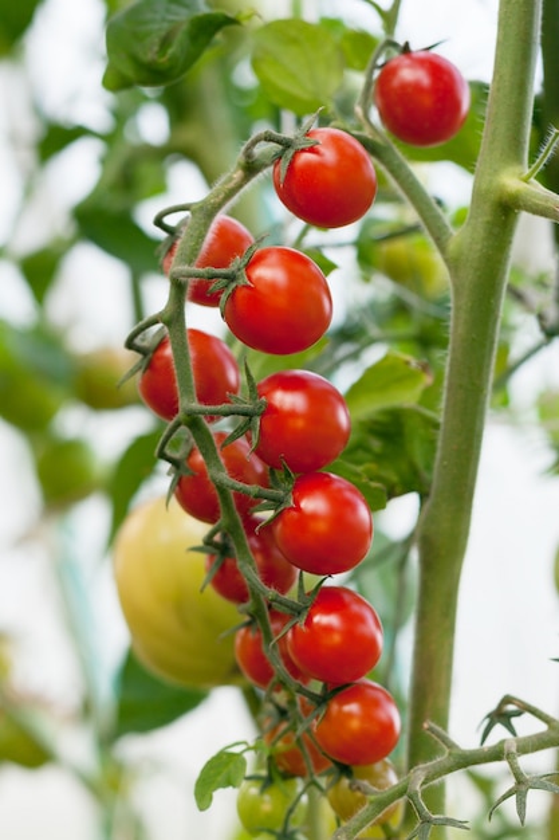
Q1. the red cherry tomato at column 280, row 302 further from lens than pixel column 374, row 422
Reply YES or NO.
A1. NO.

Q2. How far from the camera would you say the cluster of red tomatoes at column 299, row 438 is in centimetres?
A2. About 38.5 cm.

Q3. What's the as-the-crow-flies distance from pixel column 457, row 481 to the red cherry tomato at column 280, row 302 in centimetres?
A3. About 8.4 cm.

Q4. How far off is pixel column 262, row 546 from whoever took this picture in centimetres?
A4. About 43.3 cm.

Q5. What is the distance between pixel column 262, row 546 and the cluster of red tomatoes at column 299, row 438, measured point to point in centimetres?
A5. About 5.7 cm.

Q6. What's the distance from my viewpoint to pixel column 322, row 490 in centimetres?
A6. About 38.7 cm.

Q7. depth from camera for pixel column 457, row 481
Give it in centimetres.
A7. About 42.8 cm.

